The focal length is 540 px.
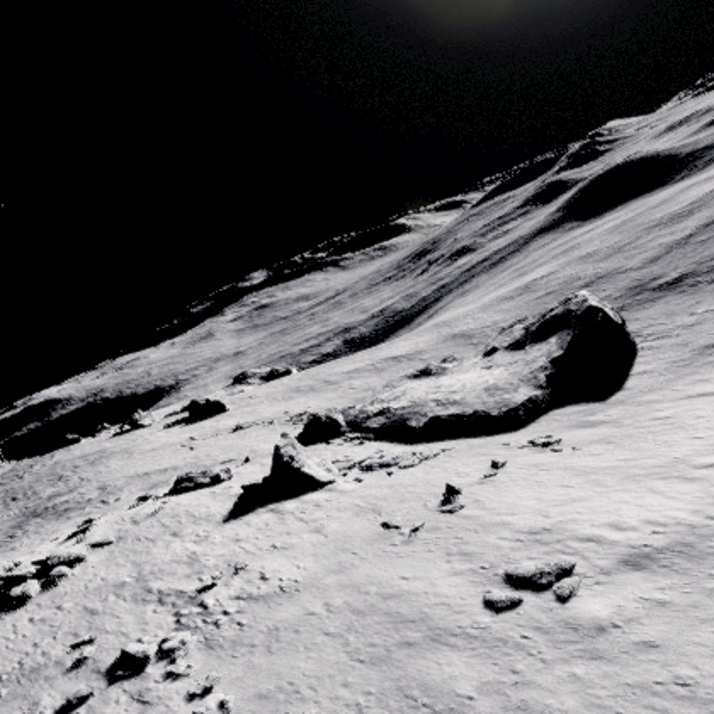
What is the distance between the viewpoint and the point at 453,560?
1832 cm

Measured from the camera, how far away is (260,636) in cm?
1693

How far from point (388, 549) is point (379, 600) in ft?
10.2

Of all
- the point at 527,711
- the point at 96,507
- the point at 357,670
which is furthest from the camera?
the point at 96,507

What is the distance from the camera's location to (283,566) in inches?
815

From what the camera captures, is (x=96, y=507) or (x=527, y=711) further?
(x=96, y=507)

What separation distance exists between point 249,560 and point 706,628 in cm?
1550

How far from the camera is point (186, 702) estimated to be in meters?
15.0

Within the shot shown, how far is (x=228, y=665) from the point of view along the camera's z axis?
1603 centimetres

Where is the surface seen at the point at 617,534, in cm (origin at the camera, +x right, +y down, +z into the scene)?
(845, 569, 1718)

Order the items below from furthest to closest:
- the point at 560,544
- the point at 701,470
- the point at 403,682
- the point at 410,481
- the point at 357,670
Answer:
1. the point at 410,481
2. the point at 701,470
3. the point at 560,544
4. the point at 357,670
5. the point at 403,682

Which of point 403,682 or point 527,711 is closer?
point 527,711

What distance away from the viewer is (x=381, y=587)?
17.8m

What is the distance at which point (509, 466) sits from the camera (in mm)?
26328

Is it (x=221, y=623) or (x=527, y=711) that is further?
(x=221, y=623)

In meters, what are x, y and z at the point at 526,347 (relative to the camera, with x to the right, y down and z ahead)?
(15.64, -0.88, 48.57)

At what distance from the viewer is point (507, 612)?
14902 mm

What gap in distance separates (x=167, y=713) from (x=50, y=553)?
51.8ft

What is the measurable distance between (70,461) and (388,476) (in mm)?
53040

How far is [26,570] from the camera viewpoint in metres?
23.6

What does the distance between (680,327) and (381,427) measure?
2692cm

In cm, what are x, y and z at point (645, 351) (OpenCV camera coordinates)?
(2372, -48, 4268)

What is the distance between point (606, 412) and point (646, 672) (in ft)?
72.1
